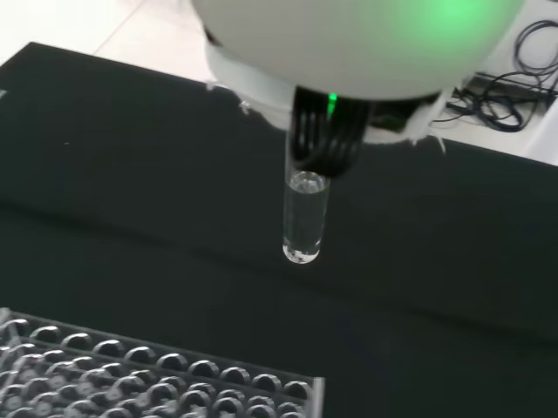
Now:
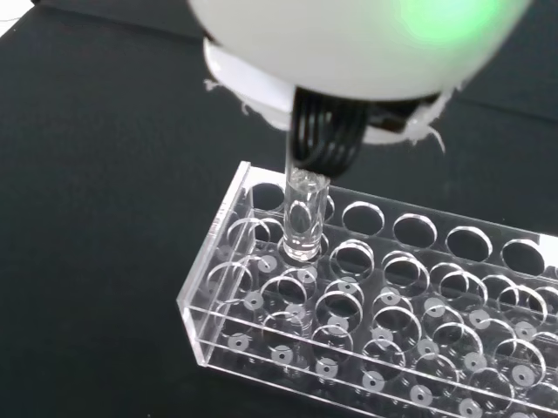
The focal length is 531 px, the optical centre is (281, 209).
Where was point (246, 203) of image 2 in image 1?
[3, 334]
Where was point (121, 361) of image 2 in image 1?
out of view
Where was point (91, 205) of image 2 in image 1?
out of view
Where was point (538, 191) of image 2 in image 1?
[229, 315]
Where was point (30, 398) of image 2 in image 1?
out of view
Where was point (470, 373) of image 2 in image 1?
out of view
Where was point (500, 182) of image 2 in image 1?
[205, 309]
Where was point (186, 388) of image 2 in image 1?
out of view
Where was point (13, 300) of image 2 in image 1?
out of view
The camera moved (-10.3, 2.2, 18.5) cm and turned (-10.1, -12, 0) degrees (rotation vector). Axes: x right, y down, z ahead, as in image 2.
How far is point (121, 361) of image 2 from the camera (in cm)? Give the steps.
Same point in image 1: out of view, so can't triangulate
Estimated depth ≈ 27.5 cm
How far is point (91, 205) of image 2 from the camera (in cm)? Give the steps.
Same point in image 1: out of view, so can't triangulate
Estimated depth ≈ 33.2 cm
